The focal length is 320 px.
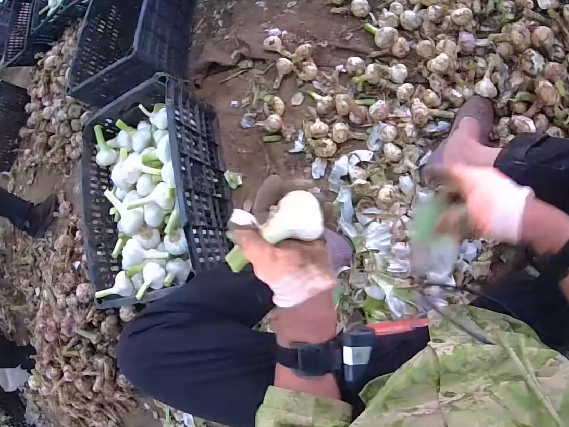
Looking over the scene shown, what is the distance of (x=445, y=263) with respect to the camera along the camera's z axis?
1.213 feet

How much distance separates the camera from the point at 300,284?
30.5cm

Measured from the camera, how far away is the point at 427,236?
366mm

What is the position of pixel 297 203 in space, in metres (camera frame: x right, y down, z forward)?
(0.013, -0.011, 0.332)

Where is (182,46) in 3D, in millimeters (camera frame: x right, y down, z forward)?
(-317, -492, 824)

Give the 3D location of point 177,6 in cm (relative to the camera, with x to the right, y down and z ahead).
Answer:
(-35.1, -62.9, 79.0)

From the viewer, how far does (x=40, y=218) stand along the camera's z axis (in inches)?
40.51

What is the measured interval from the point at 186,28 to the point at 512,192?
96.8 centimetres

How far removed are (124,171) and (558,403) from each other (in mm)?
744

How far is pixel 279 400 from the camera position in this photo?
300 millimetres

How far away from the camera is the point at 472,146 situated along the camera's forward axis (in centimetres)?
49.4

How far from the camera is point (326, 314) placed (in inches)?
12.59

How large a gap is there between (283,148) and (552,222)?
0.593 m

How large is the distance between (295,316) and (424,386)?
0.478 ft

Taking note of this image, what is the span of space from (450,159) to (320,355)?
0.447 meters

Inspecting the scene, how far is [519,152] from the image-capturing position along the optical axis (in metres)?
0.403

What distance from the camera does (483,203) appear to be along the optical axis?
0.923ft
